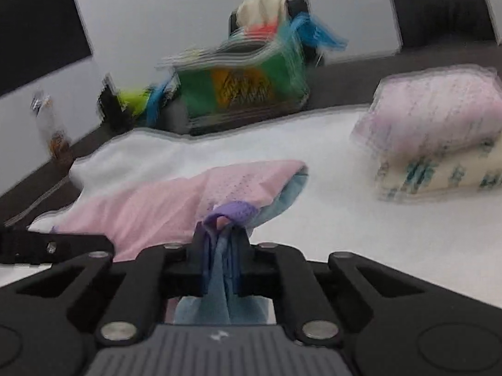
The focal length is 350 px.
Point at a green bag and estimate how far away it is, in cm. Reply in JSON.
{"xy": [243, 79], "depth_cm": 70.6}
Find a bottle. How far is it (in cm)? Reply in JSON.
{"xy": [51, 127], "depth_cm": 78.3}
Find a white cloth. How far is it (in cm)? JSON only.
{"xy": [481, 247], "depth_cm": 23.3}
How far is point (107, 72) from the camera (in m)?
2.78
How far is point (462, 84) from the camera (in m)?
0.31
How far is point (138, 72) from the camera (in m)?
3.05
